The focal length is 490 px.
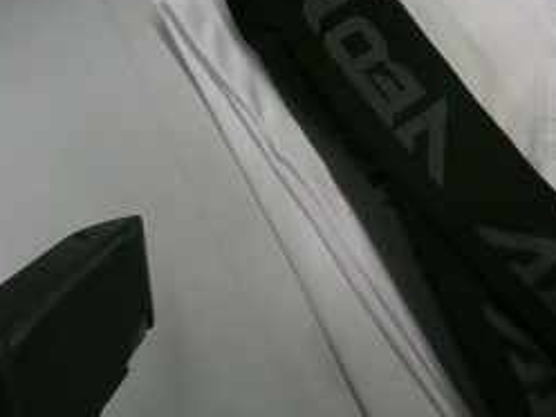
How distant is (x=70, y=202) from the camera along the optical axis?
163 millimetres

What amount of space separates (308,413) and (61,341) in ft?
0.256

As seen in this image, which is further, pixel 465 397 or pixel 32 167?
pixel 32 167

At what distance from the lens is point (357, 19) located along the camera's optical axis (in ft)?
0.430

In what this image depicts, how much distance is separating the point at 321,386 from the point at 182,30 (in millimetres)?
115

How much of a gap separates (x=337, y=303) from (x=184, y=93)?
87 millimetres

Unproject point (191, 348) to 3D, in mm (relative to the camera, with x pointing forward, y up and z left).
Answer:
(140, -39, 23)

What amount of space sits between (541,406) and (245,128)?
0.359ft

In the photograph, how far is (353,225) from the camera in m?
0.134

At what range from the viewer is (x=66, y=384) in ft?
0.227

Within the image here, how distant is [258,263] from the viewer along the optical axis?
14.3cm

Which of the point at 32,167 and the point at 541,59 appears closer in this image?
the point at 541,59

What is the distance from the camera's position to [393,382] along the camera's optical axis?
0.120 m

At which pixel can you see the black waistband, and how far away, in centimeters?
[409,146], 12.4 centimeters

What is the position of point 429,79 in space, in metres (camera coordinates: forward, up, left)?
(0.129, 0.036, -0.042)

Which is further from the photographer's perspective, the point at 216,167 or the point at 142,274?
the point at 216,167

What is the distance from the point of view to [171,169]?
15.9 centimetres

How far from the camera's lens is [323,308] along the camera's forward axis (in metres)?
0.133
